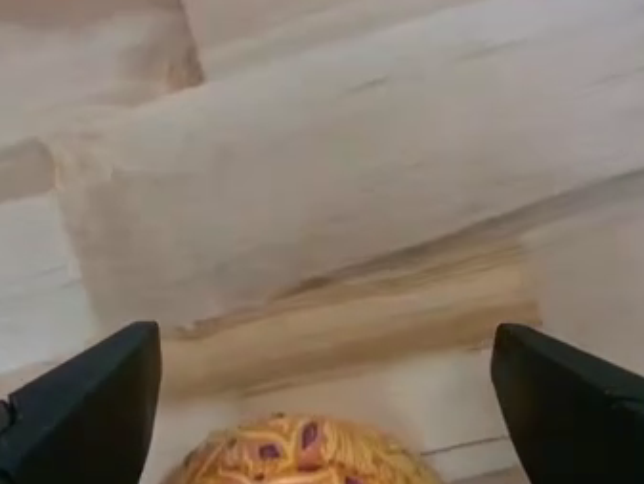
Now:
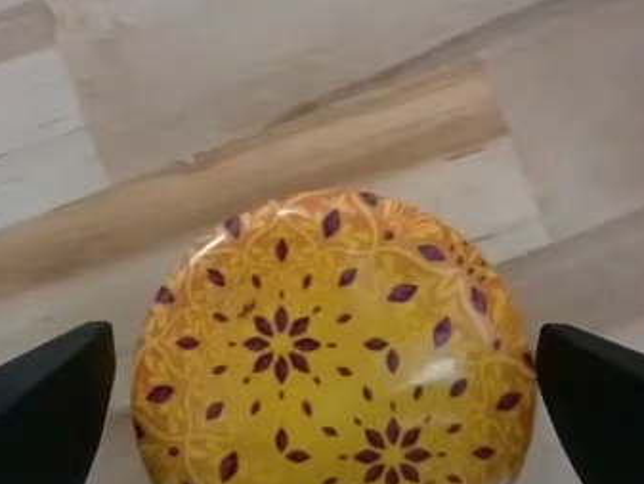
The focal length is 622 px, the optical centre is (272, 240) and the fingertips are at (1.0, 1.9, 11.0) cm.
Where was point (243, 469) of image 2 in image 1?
out of view
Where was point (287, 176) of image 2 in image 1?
[292, 353]
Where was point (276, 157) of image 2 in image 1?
[280, 332]
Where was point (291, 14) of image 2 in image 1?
[310, 174]
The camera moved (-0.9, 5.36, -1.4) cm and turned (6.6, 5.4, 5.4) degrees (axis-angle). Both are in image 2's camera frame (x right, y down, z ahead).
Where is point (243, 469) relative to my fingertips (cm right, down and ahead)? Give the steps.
Match in image 1: out of view, so can't triangulate
Estimated depth ≈ 9.0 cm
Right of the camera = (x - centre x) * depth / focal length = (243 - 272) * 9.0 / 622 = -0.4 cm
Down from the camera = (y - centre y) * depth / focal length = (469 - 240) * 9.0 / 622 = 3.3 cm
Offset = (right, down, depth) - fingertips = (-0.4, 3.3, 9.0) - (1.0, 1.9, 11.0) = (-1.4, 1.4, -2.0) cm
Would the fingertips close on that exact spot? yes
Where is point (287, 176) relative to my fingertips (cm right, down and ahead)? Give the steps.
Match in image 1: (292, 353)
Lens distortion: small
With the camera's turn undone = (292, 353) rotated by (-6.6, -5.4, -5.4) degrees = (247, 429)
Shift in y = 429 - 176 = 253 px
Pixels from centre = 429 - 240 = 189 px
Depth = (focal length * move down - pixels from centre * move ahead) / shift = (622 * 5.36 - 189 * (-1.4)) / 253 = (3333.92 - (-264.6)) / 253 = 3598.52 / 253 = 14.2 cm
Right of the camera = (x - centre x) * depth / focal length = (287 - 272) * 14.2 / 622 = 0.3 cm
Down from the camera = (y - centre y) * depth / focal length = (176 - 240) * 14.2 / 622 = -1.5 cm
Offset = (right, down, depth) - fingertips = (0.3, -1.5, 14.2) - (1.0, 1.9, 11.0) = (-0.7, -3.4, 3.2) cm
Would the fingertips close on that exact spot? no
